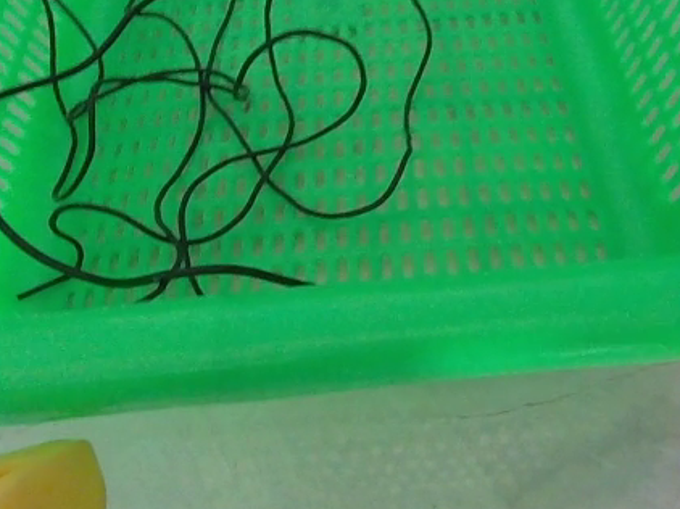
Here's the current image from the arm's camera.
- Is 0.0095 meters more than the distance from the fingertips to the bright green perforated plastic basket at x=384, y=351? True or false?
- False.
